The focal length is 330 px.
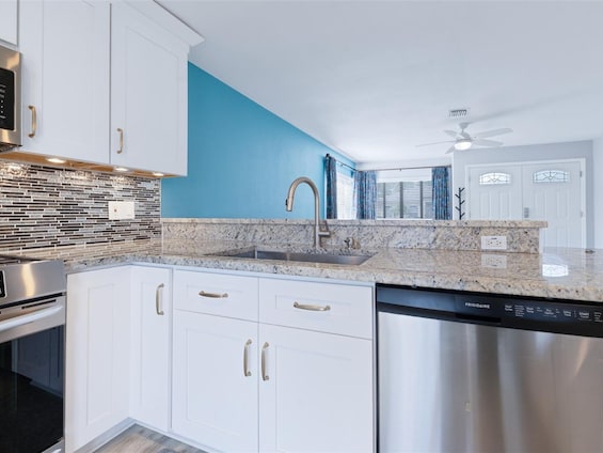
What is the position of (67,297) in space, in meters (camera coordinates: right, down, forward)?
(-0.90, 0.28, 1.32)

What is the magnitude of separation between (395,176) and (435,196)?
972mm

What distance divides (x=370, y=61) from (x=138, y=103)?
1703 millimetres

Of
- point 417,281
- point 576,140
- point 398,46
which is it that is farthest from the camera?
point 576,140

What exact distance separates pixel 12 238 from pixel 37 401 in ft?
2.62

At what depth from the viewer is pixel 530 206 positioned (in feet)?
17.5

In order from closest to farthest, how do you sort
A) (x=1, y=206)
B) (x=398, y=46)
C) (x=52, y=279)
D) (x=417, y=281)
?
1. (x=417, y=281)
2. (x=52, y=279)
3. (x=1, y=206)
4. (x=398, y=46)

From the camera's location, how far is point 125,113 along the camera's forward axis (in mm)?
1738

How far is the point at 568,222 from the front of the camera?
5.08 m

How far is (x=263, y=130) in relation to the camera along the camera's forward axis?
357 cm

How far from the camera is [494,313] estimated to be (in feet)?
3.01

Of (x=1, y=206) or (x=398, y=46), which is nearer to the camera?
(x=1, y=206)

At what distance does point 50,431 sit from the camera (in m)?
1.26

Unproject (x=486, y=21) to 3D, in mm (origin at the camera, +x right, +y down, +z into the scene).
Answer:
(1160, -1281, 2005)

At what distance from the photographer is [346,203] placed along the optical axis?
6.92 metres

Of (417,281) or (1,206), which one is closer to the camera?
(417,281)

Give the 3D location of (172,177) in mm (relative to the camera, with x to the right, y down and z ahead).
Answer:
(-894, -339, 2340)

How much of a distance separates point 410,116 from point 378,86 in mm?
1115

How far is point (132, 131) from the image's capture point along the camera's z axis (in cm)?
177

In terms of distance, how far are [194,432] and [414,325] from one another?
1064 mm

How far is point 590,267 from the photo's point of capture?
1.10 meters

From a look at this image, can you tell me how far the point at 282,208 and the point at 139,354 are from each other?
254 centimetres

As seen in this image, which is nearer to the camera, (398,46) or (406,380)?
(406,380)
